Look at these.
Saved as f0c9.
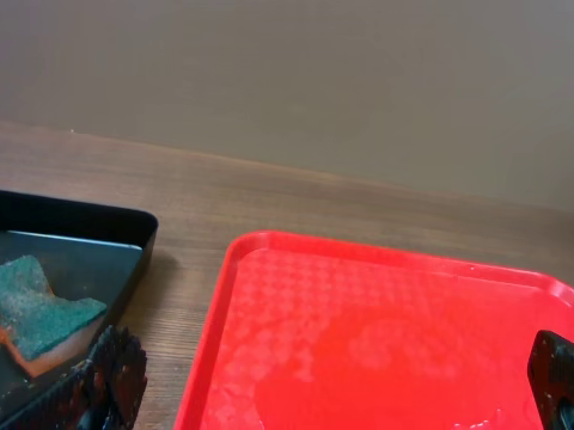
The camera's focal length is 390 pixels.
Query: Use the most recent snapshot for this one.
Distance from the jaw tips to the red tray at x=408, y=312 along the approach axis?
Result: About 8.9 in
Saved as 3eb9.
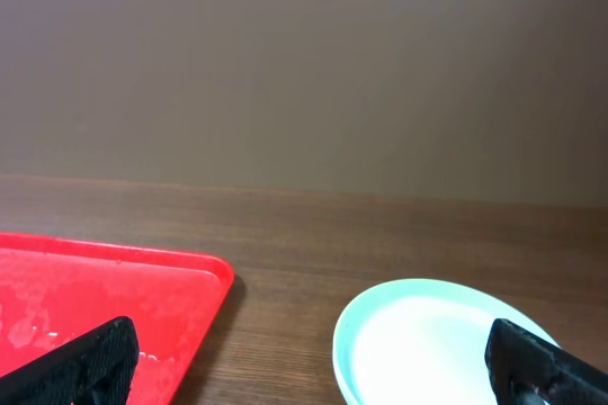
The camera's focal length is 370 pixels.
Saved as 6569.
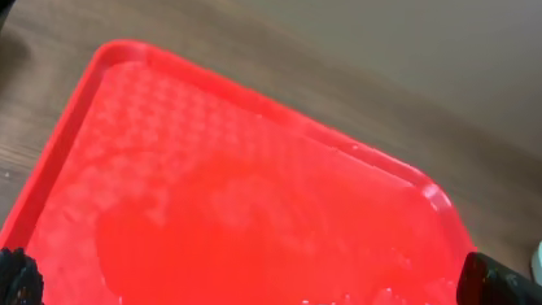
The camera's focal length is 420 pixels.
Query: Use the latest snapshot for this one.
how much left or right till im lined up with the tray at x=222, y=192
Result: 0.8 in to the left
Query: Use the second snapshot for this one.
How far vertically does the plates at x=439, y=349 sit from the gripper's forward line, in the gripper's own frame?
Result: 7.0 in down
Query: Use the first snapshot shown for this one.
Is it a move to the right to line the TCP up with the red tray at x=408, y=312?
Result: Yes
